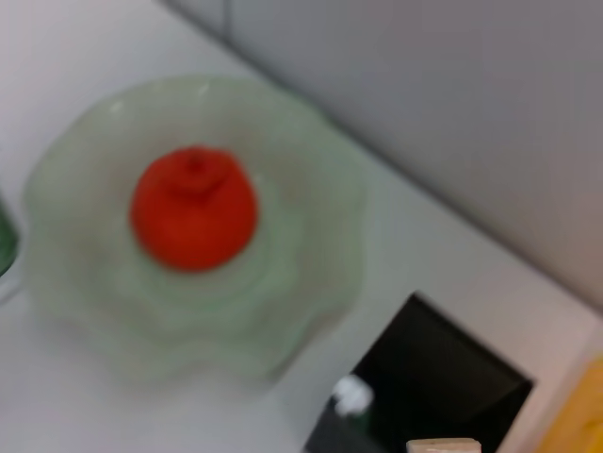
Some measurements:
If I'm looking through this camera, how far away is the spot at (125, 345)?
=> About 36.8 centimeters.
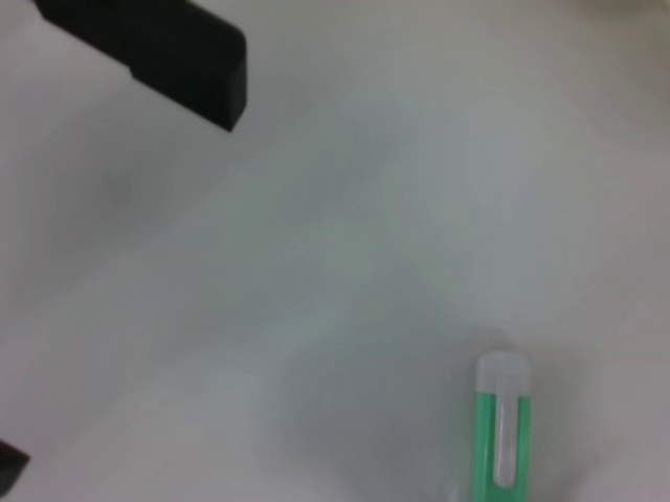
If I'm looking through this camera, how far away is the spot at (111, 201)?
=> About 21.8 centimeters.
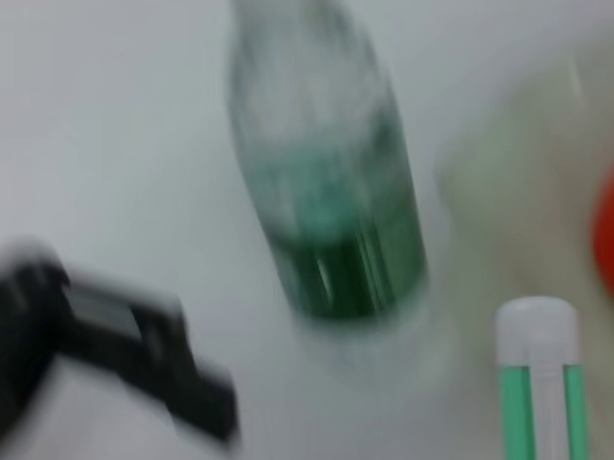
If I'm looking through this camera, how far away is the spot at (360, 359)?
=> About 39.5 centimeters.
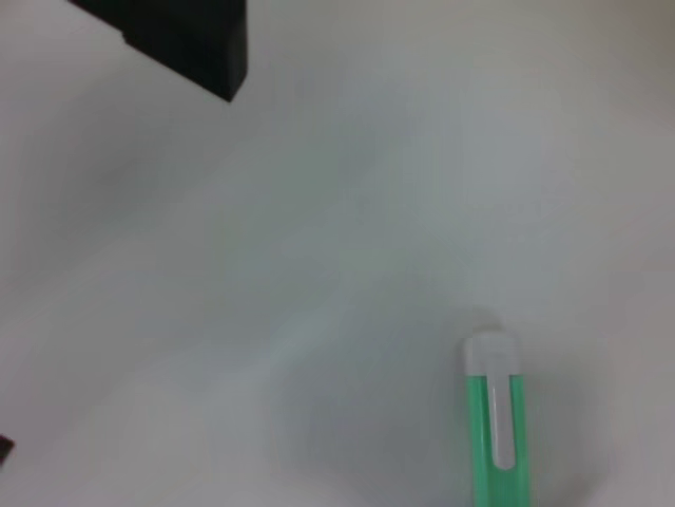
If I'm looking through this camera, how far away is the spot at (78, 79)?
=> About 22.1 centimeters.
